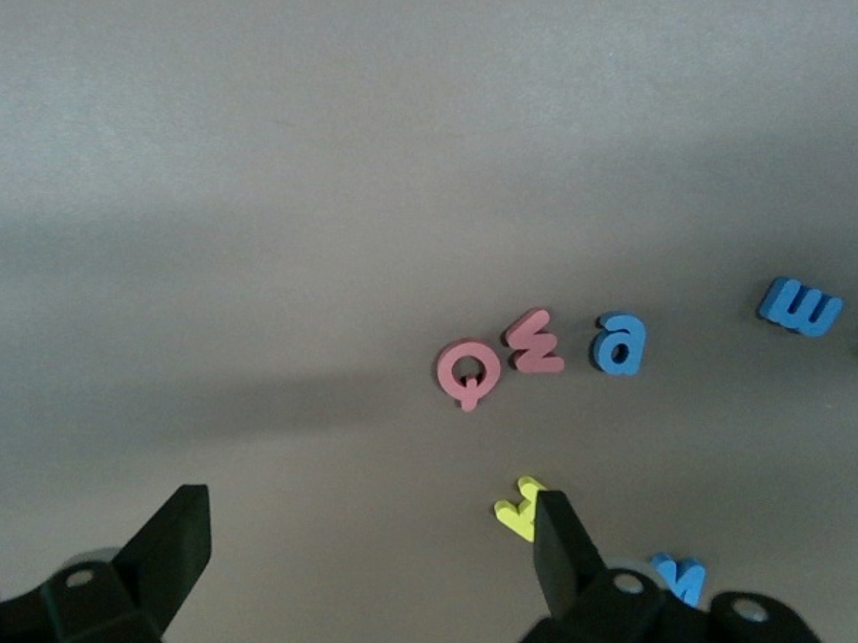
Does the pink Q-shaped letter at (468, 391) lie on the left-hand or right-hand side of the gripper?
Answer: Right
How far into the scene is the pink Q-shaped letter at (468, 391), counting from the camera? A rough figure will do. Write numbers in words.
Answer: Twenty-nine centimetres
